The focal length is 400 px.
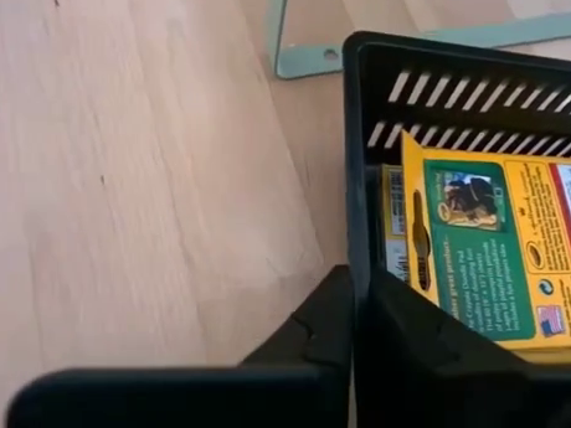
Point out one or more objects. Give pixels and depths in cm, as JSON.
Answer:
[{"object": "small black basket", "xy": [512, 86], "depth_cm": 12.5}, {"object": "yellow-green crayon box", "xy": [535, 247], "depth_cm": 13.3}]

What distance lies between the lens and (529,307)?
0.13 meters

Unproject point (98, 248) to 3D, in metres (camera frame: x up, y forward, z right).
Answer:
(-0.012, 0.142, -0.062)

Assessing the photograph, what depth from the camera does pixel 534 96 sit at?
128mm

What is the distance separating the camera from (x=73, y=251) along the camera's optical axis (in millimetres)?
141

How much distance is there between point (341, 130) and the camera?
0.17 metres

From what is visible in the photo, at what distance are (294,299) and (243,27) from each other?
11.9cm

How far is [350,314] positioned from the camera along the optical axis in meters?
0.08

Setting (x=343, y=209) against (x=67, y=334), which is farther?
(x=343, y=209)

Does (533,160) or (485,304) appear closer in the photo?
(485,304)

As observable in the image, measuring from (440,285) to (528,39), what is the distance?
15.7cm

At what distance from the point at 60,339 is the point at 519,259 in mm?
151

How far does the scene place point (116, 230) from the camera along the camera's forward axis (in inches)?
5.68

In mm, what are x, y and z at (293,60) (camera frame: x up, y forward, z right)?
(67, 175, 4)

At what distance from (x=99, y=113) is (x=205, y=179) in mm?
47

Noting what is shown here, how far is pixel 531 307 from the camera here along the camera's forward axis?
0.413 ft

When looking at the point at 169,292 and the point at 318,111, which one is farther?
the point at 318,111

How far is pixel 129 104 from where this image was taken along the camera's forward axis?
6.32 inches
